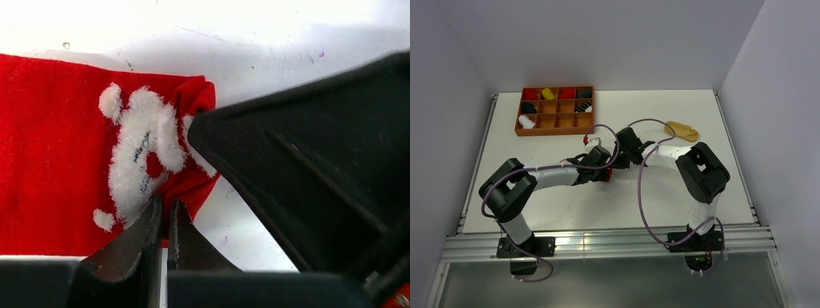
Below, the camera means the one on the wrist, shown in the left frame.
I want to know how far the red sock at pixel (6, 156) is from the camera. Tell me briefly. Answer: About 12 cm from the camera.
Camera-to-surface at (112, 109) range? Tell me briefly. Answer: Close to 13 cm.
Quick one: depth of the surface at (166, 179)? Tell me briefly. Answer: About 15 cm from the camera.
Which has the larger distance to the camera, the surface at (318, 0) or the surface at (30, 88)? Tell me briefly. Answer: the surface at (318, 0)
